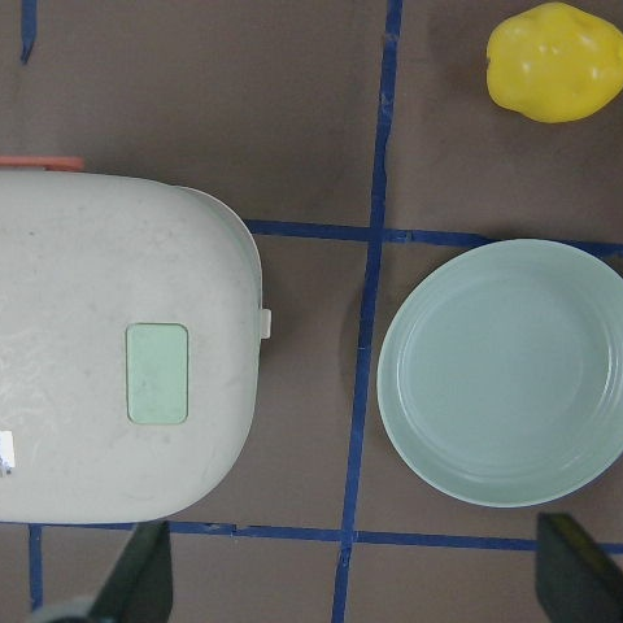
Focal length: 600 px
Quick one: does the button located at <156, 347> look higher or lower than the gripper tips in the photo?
higher

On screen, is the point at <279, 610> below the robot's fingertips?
yes

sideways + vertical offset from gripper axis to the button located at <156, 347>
75 millimeters left / 32 millimeters up

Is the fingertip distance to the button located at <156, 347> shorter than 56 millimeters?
no

